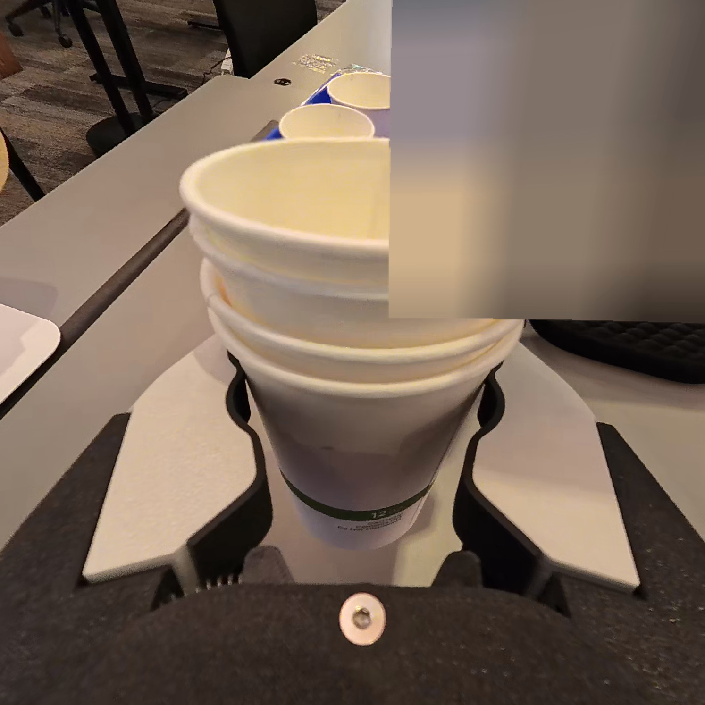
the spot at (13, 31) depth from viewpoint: 100.7 in
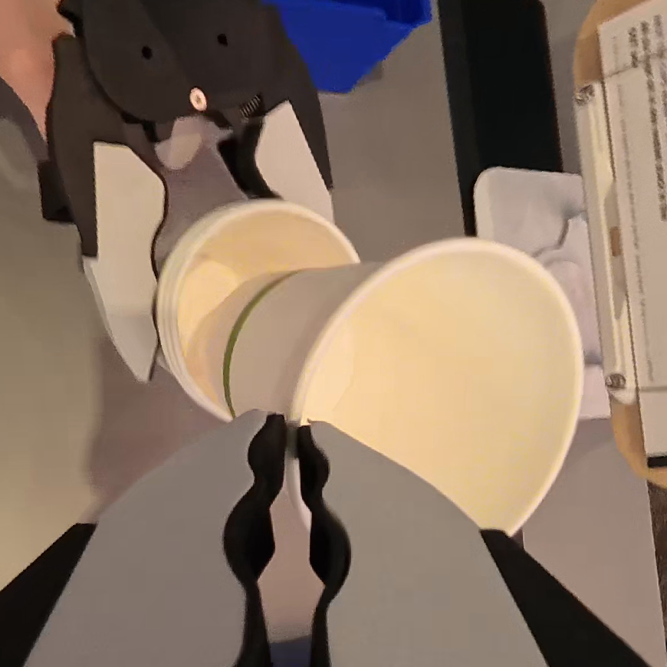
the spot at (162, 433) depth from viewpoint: 16.9 in
